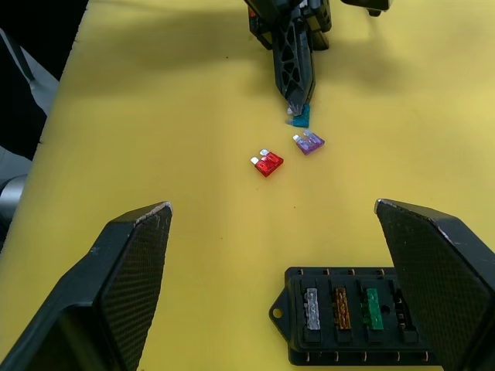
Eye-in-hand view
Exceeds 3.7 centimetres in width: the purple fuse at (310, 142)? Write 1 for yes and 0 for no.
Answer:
0
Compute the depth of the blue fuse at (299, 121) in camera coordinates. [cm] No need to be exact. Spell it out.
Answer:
Twenty-four centimetres
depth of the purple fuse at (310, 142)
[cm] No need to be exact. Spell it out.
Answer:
Twenty-three centimetres
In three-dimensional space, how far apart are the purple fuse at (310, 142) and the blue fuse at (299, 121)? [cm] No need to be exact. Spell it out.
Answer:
Two centimetres
